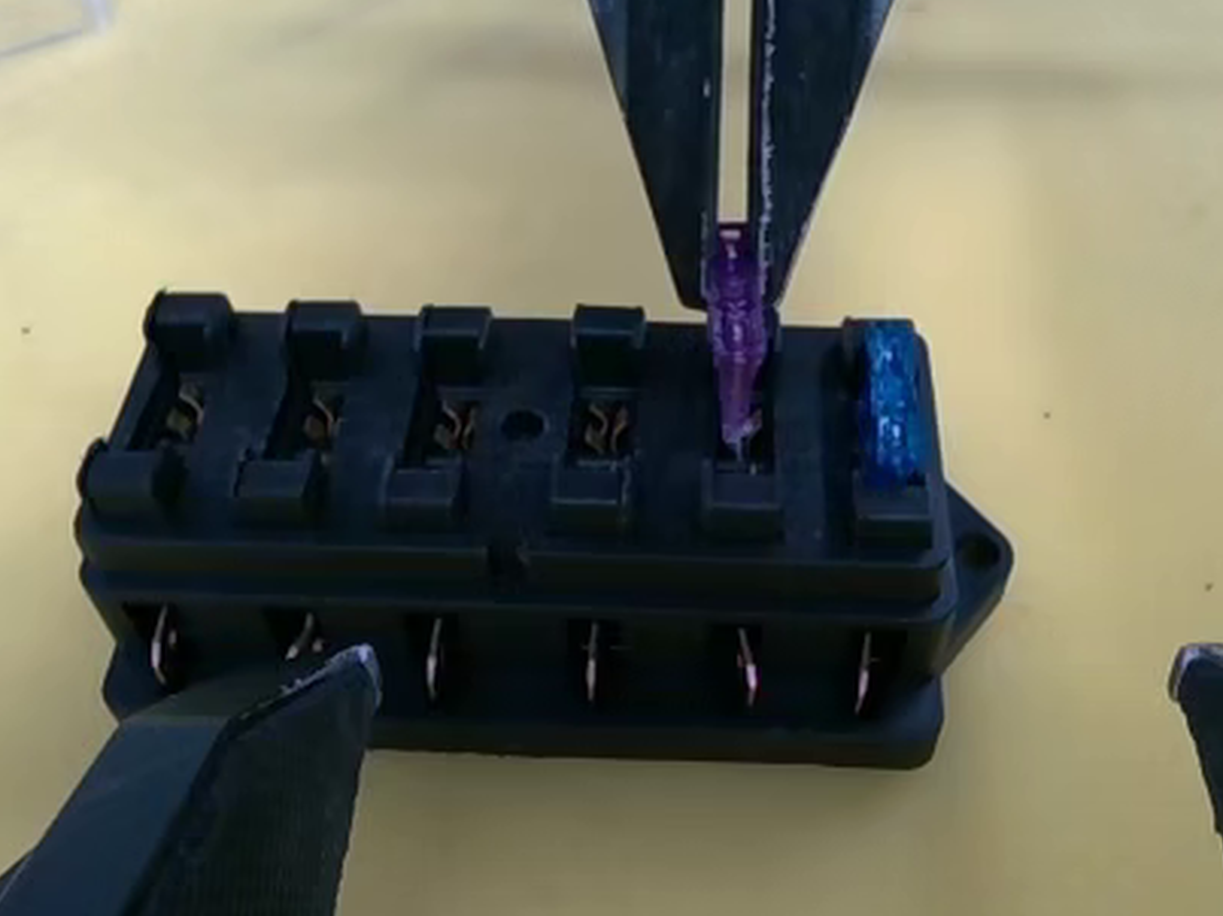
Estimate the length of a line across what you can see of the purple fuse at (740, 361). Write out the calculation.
Real size ~ 2.2 cm
Opposite edges: (728, 225), (748, 439)
Size in the image = sqrt((748 - 728)**2 + (439 - 225)**2) = 215 px
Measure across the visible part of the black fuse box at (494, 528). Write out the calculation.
Real size ~ 10.4 cm
Opposite edges: (80, 515), (1008, 545)
Size in the image = sqrt((1008 - 80)**2 + (545 - 515)**2) = 928 px
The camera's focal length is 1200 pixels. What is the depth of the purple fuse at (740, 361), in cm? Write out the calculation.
Depth = focal length * real size / size in the image = 1200 * 2.2 / 215 = 12.3 cm
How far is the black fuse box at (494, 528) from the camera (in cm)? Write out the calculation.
Depth = focal length * real size / size in the image = 1200 * 10.4 / 928 = 13.4 cm
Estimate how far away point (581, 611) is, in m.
0.123
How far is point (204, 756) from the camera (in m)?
0.072
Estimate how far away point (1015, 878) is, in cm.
12.6
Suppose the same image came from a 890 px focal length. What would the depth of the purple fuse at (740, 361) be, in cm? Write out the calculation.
Depth = focal length * real size / size in the image = 890 * 2.2 / 215 = 9.1 cm
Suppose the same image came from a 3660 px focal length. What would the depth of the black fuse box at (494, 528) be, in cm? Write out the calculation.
Depth = focal length * real size / size in the image = 3660 * 10.4 / 928 = 41.0 cm
